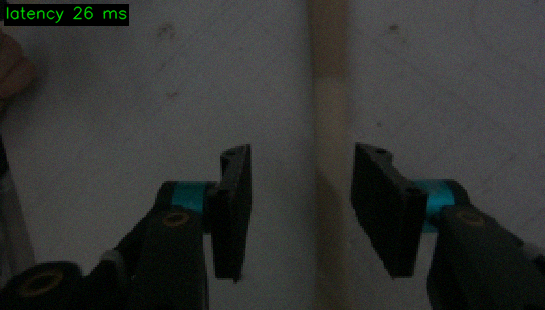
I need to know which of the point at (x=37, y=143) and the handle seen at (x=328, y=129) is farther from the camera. the point at (x=37, y=143)
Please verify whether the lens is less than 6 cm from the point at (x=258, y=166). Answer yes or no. no
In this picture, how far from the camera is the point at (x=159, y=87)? approximately 20.0 cm
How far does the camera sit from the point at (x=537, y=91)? approximately 11.7 cm
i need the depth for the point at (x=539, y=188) approximately 10.8 cm
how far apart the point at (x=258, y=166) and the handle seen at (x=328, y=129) approximately 4.1 cm
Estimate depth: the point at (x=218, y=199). approximately 7.1 cm
